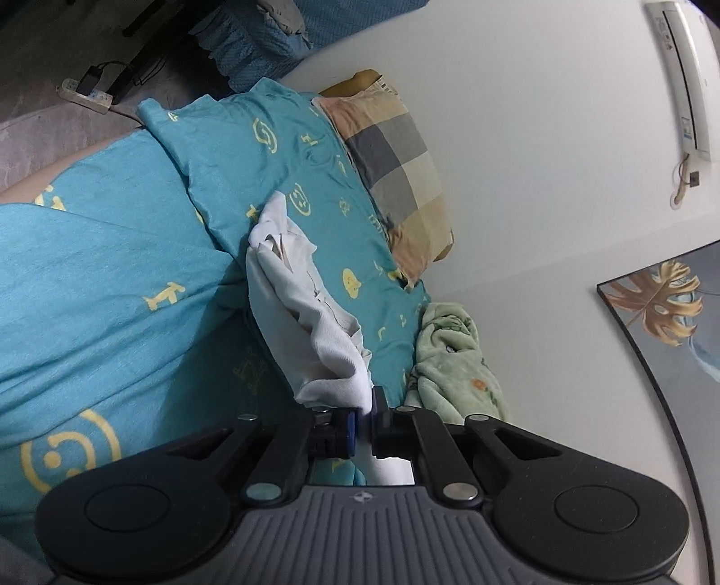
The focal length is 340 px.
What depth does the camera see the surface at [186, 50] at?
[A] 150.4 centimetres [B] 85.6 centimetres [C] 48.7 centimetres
B
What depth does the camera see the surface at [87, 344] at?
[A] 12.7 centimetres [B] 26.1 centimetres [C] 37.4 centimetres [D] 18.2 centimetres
D
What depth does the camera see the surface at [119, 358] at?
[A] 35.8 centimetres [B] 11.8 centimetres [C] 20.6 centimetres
C
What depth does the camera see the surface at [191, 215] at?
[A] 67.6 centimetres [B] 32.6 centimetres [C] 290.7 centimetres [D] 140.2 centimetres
B
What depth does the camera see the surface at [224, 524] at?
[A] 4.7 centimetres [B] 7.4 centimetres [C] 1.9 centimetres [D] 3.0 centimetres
A
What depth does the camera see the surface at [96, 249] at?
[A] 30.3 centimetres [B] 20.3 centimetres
B
